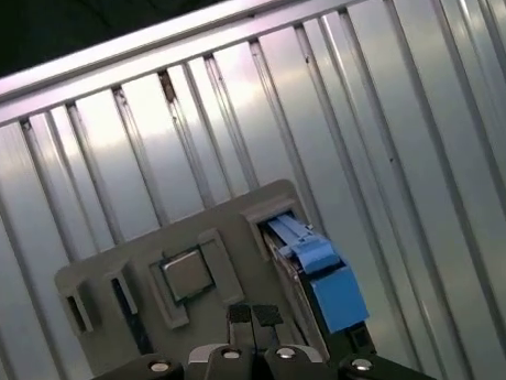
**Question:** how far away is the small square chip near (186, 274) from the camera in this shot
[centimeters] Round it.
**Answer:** 34 cm.

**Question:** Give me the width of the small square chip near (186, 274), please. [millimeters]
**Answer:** 32 mm.

